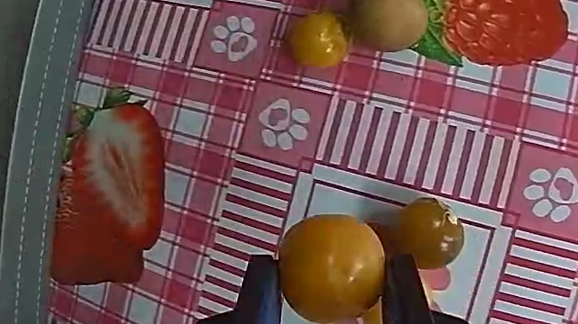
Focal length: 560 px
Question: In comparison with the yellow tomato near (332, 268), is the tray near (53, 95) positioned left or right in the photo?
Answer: left

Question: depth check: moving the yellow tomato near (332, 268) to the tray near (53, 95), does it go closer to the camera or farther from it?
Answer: farther

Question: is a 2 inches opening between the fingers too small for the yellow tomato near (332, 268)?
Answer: No

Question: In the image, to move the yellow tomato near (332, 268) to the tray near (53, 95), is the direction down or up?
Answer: up

